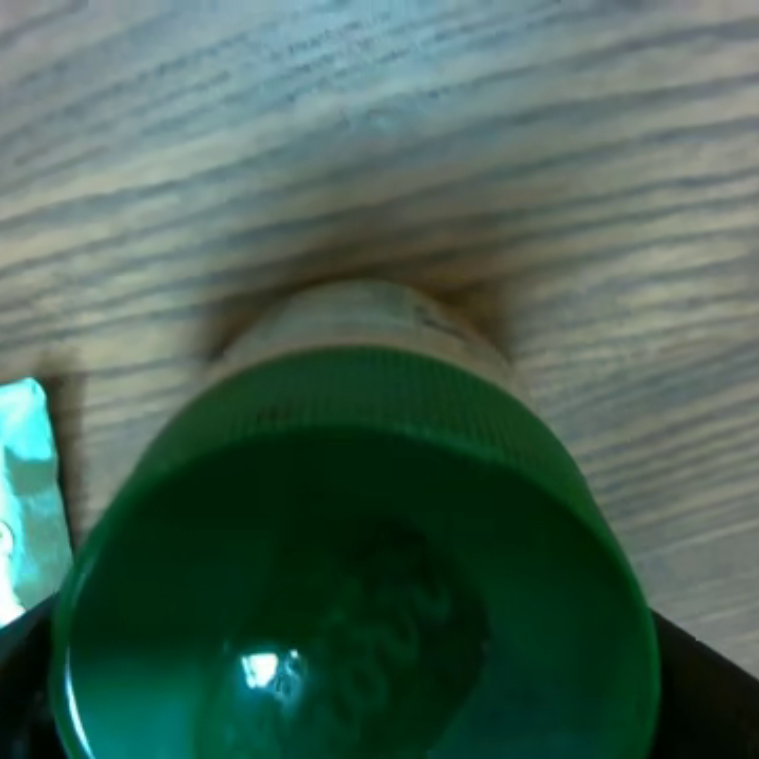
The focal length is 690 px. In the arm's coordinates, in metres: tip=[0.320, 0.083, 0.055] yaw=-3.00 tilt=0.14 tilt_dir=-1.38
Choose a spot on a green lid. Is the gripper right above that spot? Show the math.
Green lid: at (351, 591)
Going straight down, the gripper lands at: (350, 628)
Gap right in the picture ≈ 0.001 m
Gap up in the picture ≈ 0.019 m
Picture right, in the arm's axes = (cos(yaw), sin(yaw)) = (cos(-3.00), sin(-3.00)) = (-0.990, -0.141)
Picture up, in the arm's axes = (-sin(yaw), cos(yaw)) = (0.141, -0.990)
Move = gap right * picture right + gap up * picture up = 0.001 * (-0.990, -0.141) + 0.019 * (0.141, -0.990) = (0.002, -0.019) m
Target = tip + move = (0.320, 0.083) + (0.002, -0.019) = (0.322, 0.064) m
Length of the move = sqrt(0.002^2 + (-0.019)^2) = 0.019 m
Lined up (within 0.02 m)? 0.019 < 0.02, so yes
